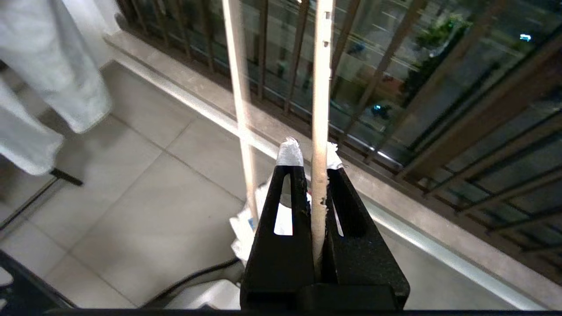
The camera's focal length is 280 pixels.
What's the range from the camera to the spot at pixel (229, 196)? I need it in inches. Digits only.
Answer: 53.1
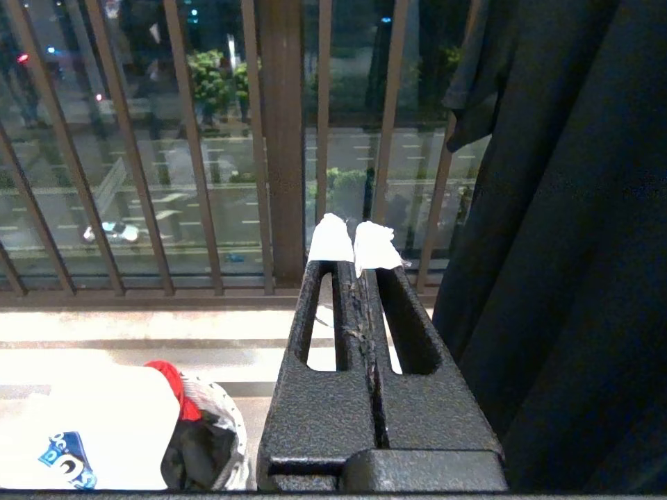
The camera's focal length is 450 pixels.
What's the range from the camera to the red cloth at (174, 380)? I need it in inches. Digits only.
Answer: 35.2
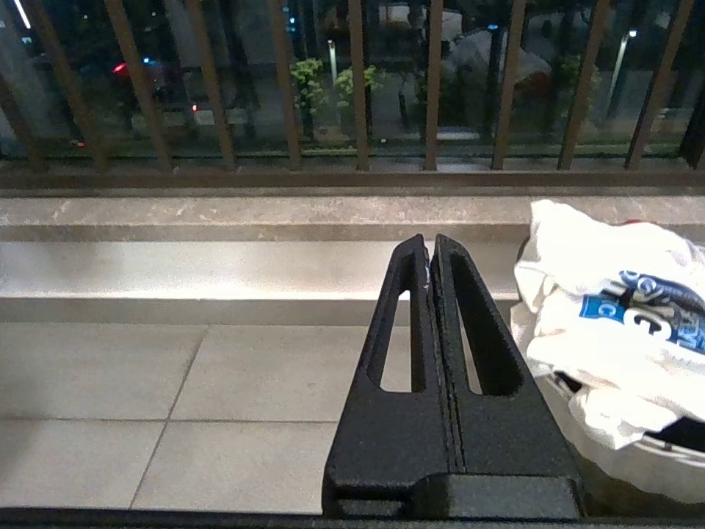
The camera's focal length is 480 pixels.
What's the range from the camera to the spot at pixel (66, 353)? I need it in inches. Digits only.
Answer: 40.4
